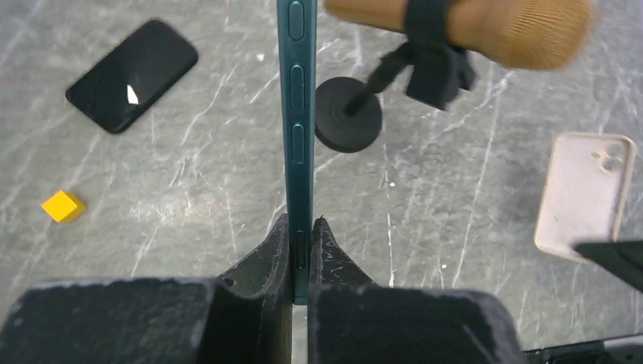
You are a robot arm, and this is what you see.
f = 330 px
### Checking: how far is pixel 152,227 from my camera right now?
Roughly 38.9cm.

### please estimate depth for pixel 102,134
Estimated at 38.9cm.

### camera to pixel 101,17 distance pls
Estimated at 40.7cm.

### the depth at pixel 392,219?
Its depth is about 46.8cm.

